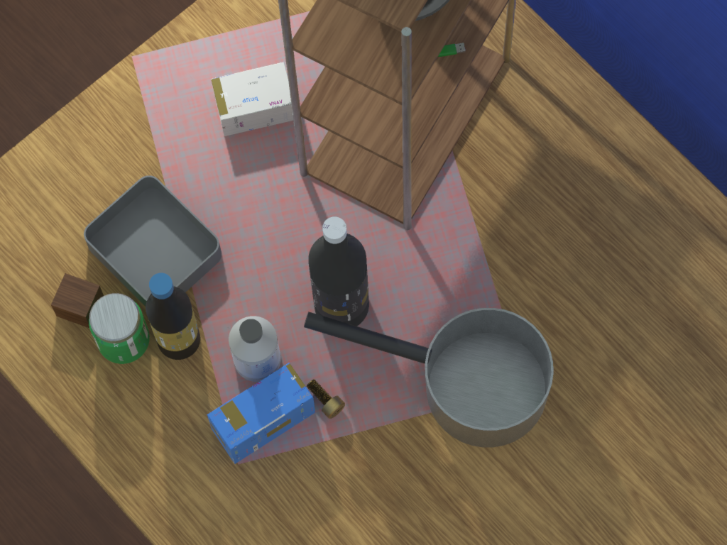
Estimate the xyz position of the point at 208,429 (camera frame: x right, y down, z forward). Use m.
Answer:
(-0.211, 0.214, 2.969)

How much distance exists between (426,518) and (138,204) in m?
0.60

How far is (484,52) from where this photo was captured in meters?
3.14

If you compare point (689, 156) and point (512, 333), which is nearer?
point (512, 333)

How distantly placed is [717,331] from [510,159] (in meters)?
0.38

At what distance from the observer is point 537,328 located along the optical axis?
3.01 m

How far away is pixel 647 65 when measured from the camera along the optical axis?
10.469 ft

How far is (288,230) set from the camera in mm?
3063

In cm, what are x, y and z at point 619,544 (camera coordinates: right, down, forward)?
(34.0, 36.2, 290.4)

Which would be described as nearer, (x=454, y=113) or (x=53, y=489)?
(x=454, y=113)

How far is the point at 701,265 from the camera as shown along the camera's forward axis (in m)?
3.03

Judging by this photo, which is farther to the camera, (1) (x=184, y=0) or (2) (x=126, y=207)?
(1) (x=184, y=0)

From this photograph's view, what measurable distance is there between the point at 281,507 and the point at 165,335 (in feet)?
0.92

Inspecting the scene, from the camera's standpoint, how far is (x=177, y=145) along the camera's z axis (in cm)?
311.0

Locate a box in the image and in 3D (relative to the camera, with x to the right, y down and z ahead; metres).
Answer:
[253, 98], at (-0.155, -0.244, 3.068)

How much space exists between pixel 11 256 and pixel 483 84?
0.71 m

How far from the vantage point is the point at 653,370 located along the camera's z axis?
2.98 m

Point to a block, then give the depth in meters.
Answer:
[76, 299], 2.983 meters

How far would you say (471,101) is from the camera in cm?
311.4
